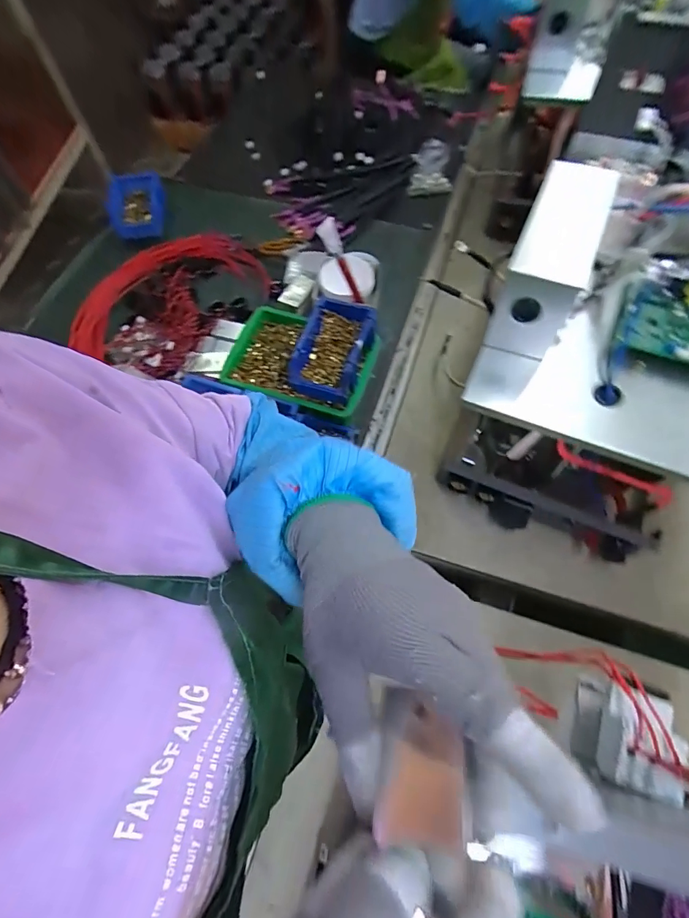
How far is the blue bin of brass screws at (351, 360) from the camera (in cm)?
72.9
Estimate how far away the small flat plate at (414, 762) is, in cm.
18.9
